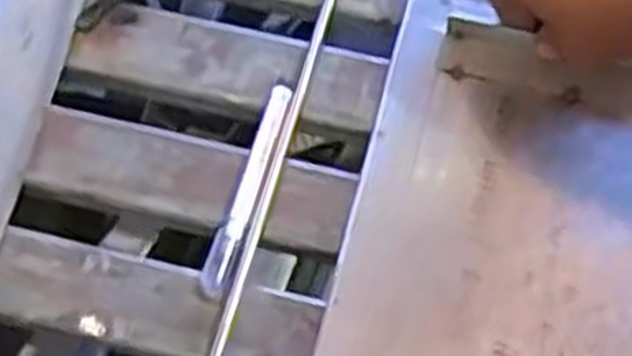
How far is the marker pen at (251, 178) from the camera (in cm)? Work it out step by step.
Edge pixels: (286, 86), (205, 297)
Real size across the line of sight ≈ 12.8 cm
Size in pixels = √((286 − 205)² + (297 − 86)²) = 226 px
Focal length ≈ 1060 px
Depth = focal length × real size / size in pixels = 1060 × 12.8 / 226 = 60.0 cm
